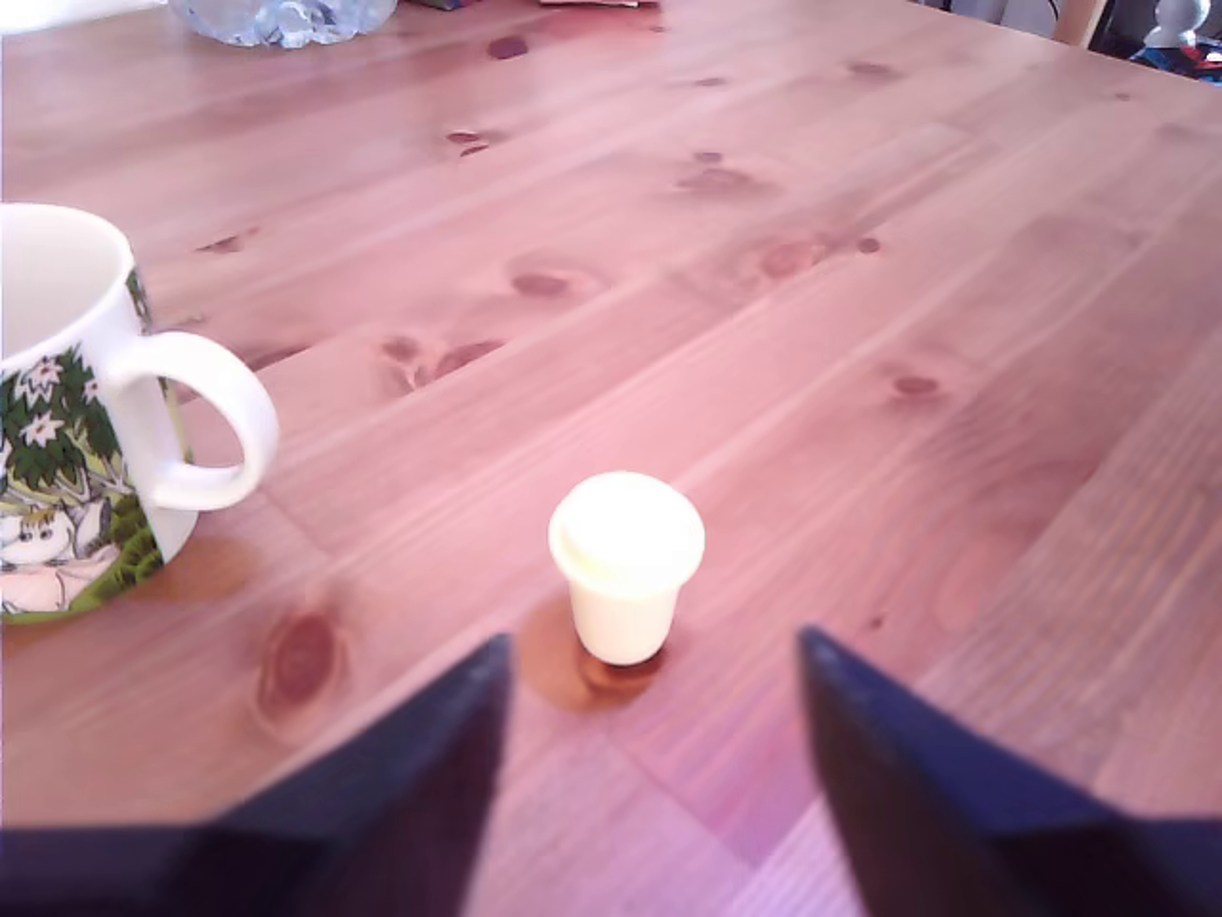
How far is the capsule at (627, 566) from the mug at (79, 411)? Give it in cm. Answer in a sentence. A straight line from the capsule at (627, 566) to the mug at (79, 411) would be 12.6 cm long.
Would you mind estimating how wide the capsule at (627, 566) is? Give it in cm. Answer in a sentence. The true width of the capsule at (627, 566) is 3.4 cm.
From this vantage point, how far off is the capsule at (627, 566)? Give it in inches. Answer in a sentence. Along the camera's viewing axis, the capsule at (627, 566) is 7.6 in out.
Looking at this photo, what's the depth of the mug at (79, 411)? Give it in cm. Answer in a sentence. The range from the camera to the mug at (79, 411) is 19.2 cm.
